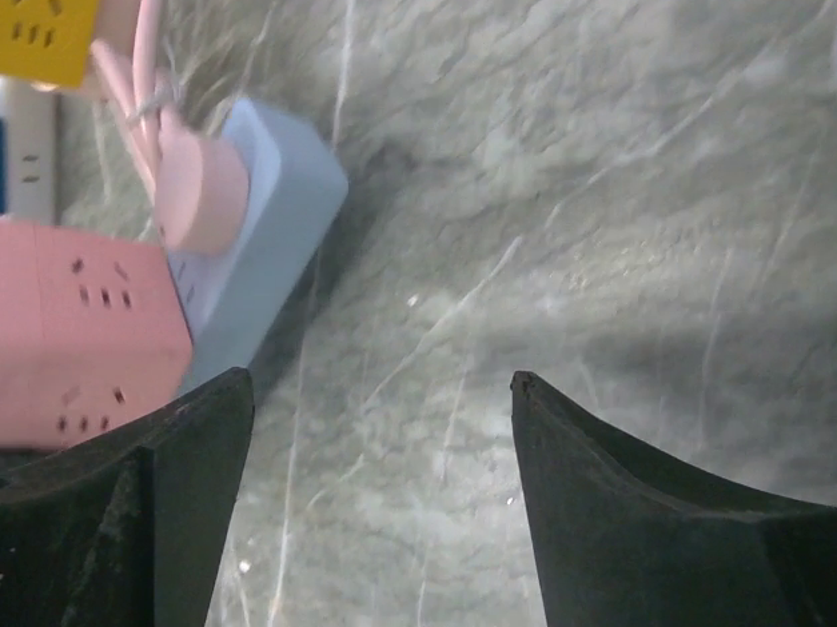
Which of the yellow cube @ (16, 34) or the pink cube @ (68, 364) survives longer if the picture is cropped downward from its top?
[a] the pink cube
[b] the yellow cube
[a]
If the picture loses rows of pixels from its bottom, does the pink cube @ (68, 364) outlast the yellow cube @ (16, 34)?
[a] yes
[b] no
[b]
